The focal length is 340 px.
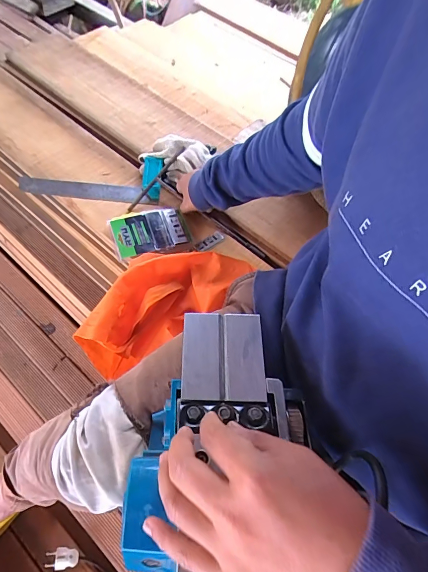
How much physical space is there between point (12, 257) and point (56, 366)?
40.6 cm

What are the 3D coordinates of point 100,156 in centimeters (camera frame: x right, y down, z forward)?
(-27.0, -29.3, 79.9)

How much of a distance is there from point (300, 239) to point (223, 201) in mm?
215

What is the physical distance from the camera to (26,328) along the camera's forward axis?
840mm

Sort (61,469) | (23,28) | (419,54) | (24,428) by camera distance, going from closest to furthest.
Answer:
(419,54) → (61,469) → (24,428) → (23,28)

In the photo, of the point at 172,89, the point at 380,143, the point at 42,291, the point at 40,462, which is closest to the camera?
the point at 380,143

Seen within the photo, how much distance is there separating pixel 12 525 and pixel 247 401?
2.199 feet

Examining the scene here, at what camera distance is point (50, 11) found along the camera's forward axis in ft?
6.52

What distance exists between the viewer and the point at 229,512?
174 mm

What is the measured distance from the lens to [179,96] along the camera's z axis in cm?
100.2

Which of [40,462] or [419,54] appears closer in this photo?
[419,54]

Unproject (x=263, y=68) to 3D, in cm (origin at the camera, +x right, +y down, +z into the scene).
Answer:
(14.7, -69.0, 122.1)

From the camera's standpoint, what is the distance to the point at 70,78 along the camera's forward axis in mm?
945

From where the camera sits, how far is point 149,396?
1.156ft

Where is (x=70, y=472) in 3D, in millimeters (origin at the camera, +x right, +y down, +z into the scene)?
(-147, 191, 310)

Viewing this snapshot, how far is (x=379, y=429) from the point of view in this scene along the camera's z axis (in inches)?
11.15

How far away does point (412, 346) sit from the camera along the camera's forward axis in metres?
0.24

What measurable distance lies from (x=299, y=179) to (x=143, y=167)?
40.1 centimetres

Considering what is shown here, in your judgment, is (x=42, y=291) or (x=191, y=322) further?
(x=42, y=291)

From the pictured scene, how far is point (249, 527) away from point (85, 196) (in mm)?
712

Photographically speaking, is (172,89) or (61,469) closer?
(61,469)

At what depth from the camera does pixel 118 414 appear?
1.116 feet

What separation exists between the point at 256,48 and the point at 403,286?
121.3cm
